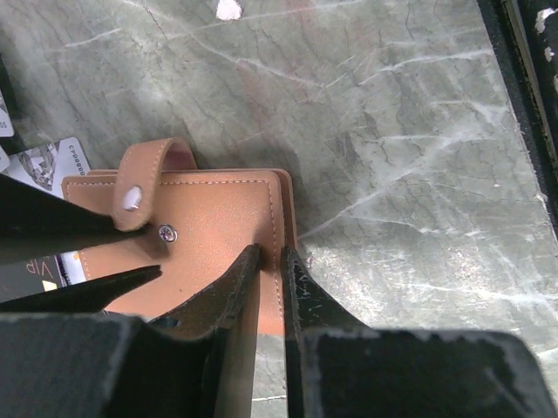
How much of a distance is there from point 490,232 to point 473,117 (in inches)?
1.63

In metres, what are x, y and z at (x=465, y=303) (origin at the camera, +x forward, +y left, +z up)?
(0.144, -0.073, -0.037)

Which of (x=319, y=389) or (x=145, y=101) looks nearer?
(x=319, y=389)

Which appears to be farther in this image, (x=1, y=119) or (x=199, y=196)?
(x=1, y=119)

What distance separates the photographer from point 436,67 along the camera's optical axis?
118 millimetres

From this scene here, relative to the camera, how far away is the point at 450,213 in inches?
5.25

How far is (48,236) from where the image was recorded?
121 mm

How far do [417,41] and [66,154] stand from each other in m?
0.17

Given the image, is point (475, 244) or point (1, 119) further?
point (1, 119)

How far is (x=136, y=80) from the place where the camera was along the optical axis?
0.522 feet

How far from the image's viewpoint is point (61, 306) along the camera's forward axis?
0.12 m

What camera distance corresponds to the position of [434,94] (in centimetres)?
12.1

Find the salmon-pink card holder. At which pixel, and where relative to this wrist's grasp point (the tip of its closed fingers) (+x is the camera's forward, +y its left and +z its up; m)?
(208,219), offset (0.003, 0.026, 0.014)

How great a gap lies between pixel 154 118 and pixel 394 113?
0.326ft

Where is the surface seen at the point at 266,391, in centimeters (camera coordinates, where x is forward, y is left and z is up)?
(20.2, 0.7, -9.8)

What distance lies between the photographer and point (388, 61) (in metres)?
0.12

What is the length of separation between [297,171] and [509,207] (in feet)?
0.25

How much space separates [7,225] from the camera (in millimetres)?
110
